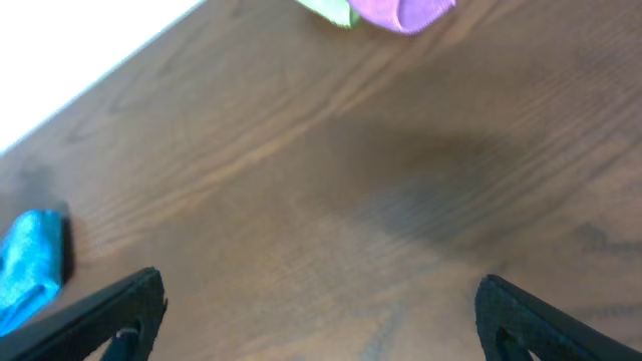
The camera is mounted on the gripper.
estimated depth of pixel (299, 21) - 39.4 centimetres
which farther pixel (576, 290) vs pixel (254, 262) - pixel (254, 262)
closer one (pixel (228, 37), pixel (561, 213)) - pixel (561, 213)
